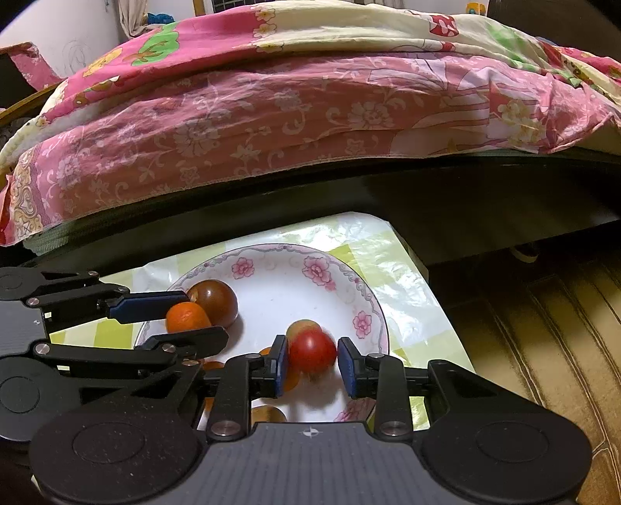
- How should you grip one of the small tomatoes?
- Gently, without squeezing hard
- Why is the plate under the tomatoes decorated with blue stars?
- It isn't; the plate is decorated with pink flowers.
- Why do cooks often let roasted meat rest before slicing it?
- Resting helps the meat keep more of its juices when it is cut.
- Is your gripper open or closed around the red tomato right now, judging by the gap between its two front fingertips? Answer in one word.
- Open
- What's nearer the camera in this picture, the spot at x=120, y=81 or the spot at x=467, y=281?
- Pretty sure it's the spot at x=120, y=81.
